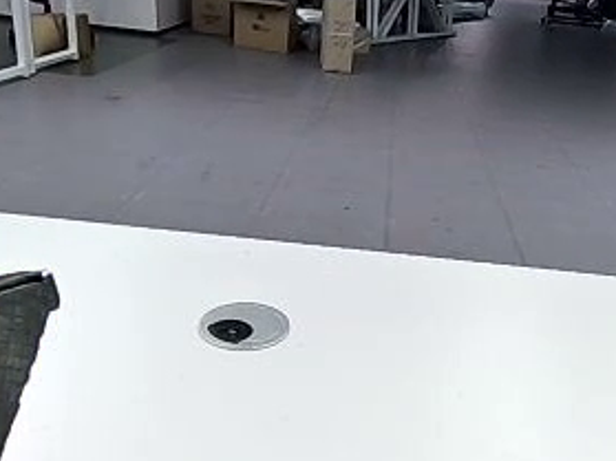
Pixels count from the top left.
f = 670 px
Could you estimate how far the point at <277, 270> is from the camera? A rough figure will do. Write numbers in words.
fifty centimetres
I want to know how far the point at <279, 433> is from the point at <277, 270>. A rough figure will do. Write numbers in words.
seventeen centimetres
How far does the point at <224, 453> lie from the point of view of this shot? A rough figure will do. Write numbers in words.
thirty-three centimetres
